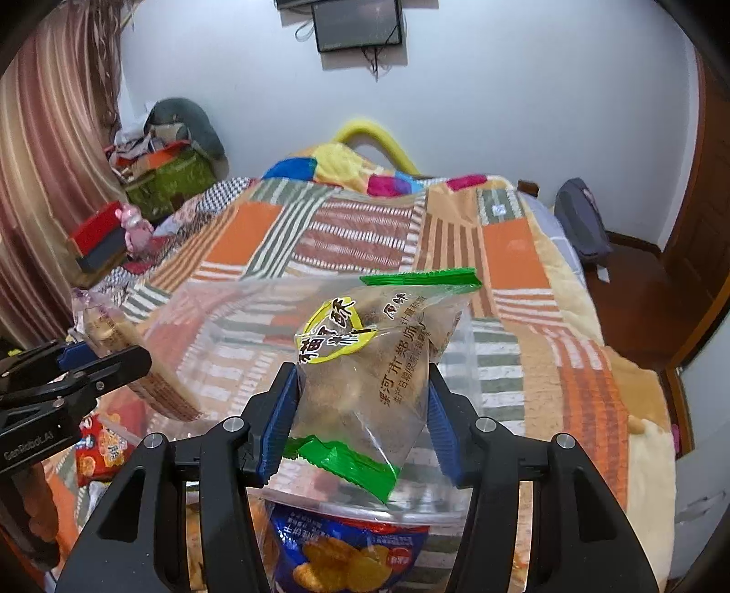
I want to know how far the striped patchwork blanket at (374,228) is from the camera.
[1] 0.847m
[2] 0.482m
2

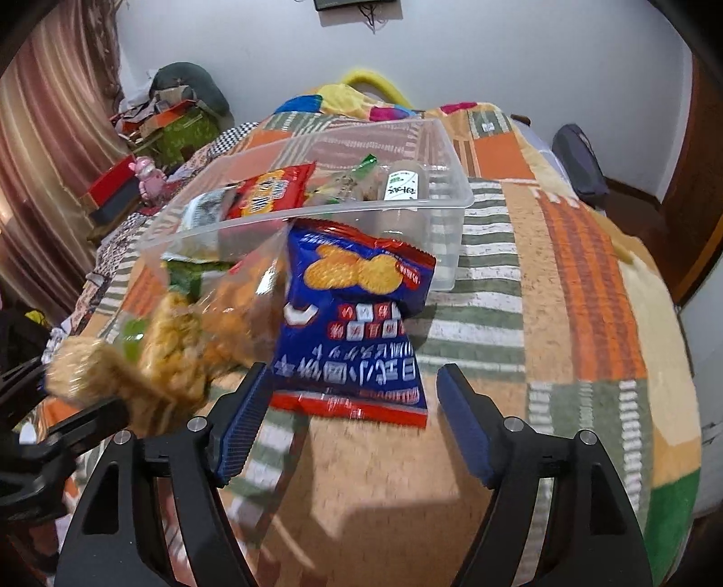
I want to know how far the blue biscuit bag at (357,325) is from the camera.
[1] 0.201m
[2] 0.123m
2

